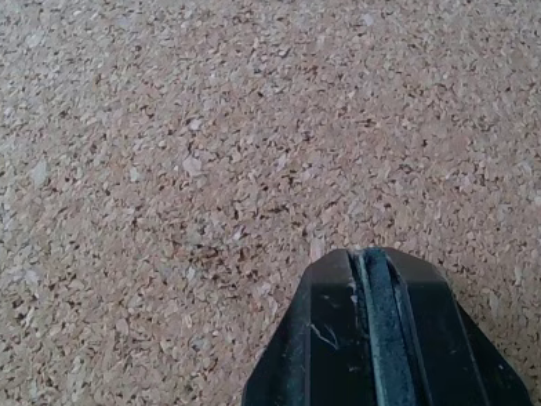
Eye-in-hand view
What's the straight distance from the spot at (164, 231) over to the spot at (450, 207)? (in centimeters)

Around 5.9 cm.

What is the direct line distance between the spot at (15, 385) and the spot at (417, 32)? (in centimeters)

Around 11.6 cm.

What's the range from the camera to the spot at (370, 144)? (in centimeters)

Around 12.0 cm.

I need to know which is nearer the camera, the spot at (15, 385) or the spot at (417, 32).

The spot at (15, 385).

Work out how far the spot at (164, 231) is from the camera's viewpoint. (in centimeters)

Around 11.4 cm.

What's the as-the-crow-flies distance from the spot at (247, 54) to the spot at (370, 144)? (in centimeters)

Around 3.8 cm.

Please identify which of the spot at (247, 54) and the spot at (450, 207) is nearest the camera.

The spot at (450, 207).

